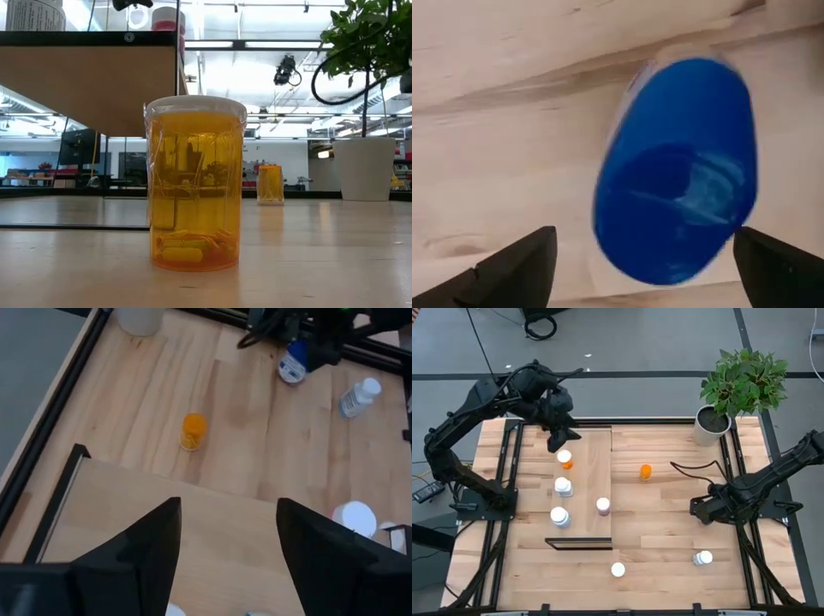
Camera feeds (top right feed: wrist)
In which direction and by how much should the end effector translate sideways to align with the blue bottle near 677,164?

Right by 0.4 cm

